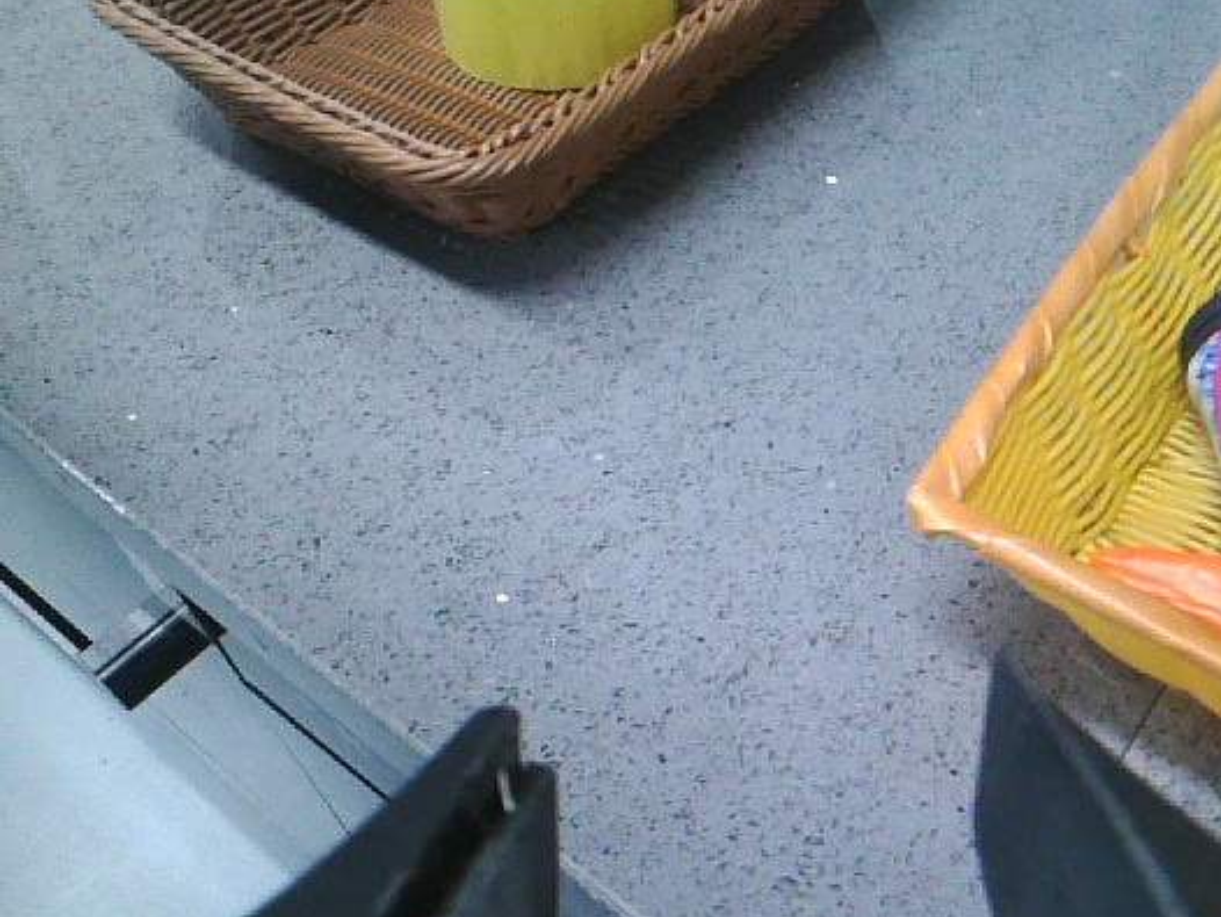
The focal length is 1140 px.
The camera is 12 in above the table.
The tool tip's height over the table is 7 in.
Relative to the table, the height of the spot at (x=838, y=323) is 0 in.
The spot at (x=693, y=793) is 0 in above the table.
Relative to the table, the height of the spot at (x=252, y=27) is 1 in.
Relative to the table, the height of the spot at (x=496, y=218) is 1 in.
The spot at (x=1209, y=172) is 2 in above the table.
